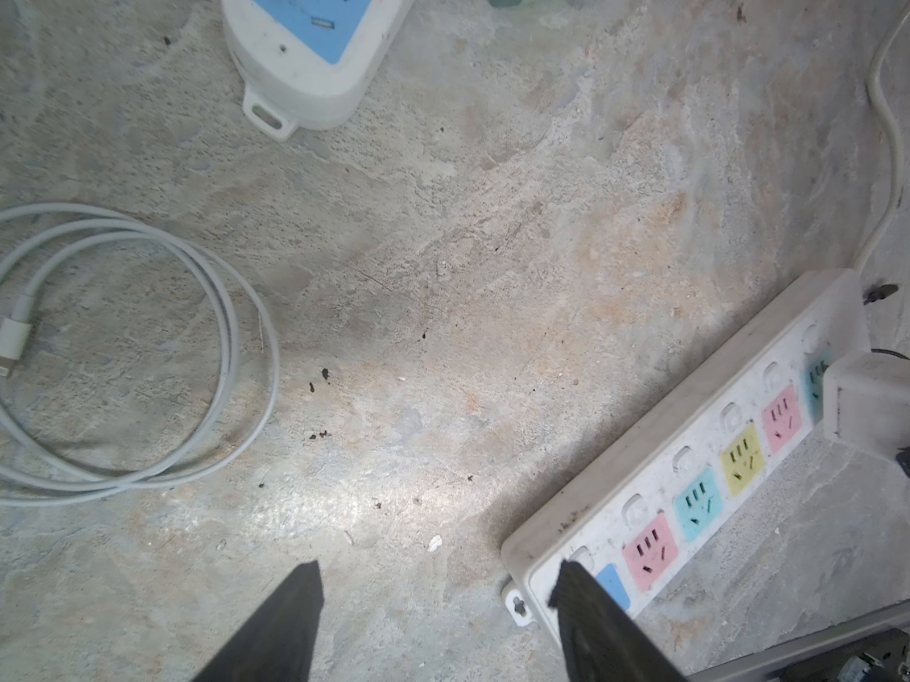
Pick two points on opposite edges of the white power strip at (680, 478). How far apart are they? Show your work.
True span ≈ 31.1 cm
Opposite edges: (519, 624), (863, 314)
Span in the image = sqrt((863 - 519)^2 + (624 - 314)^2) = 463 px
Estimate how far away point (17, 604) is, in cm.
14.3
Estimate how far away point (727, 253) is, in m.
0.253
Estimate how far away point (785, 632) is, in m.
0.330
